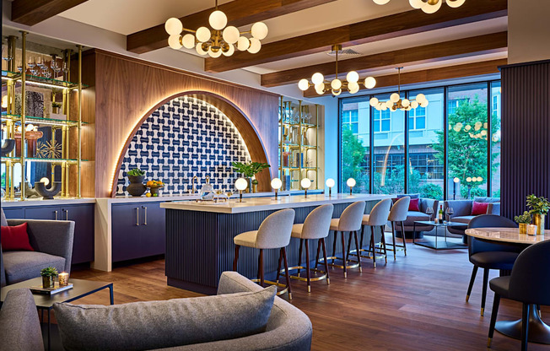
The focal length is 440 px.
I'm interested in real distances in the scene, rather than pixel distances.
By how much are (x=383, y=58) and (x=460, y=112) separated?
9.42ft

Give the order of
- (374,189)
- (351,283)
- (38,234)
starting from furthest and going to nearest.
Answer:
(374,189) > (351,283) > (38,234)

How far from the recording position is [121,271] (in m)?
5.62

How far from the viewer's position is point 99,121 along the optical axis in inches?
228

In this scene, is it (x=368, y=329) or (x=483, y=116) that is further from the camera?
(x=483, y=116)

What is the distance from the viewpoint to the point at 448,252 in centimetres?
707

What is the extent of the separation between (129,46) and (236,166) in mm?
2317

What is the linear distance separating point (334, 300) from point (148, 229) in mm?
2976

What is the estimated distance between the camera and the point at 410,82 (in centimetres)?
843

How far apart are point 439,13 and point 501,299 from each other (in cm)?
308

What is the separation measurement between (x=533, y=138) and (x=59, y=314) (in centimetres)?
460

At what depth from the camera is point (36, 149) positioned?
562 cm

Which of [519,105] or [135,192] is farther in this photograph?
[135,192]

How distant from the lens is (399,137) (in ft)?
32.0

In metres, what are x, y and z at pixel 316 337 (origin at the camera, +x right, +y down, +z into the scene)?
(0.31, 1.21, 3.31)

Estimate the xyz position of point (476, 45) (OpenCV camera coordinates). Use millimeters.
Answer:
(2826, -1819, 6223)

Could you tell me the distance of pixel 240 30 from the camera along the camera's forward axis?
594 cm

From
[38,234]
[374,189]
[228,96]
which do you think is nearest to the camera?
[38,234]

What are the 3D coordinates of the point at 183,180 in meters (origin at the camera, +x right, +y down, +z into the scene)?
(-1.51, 0.08, 7.32)

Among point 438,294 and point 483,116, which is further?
point 483,116

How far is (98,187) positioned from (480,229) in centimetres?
454

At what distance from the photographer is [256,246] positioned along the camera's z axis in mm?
3973

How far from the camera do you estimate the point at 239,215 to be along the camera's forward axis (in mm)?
4637
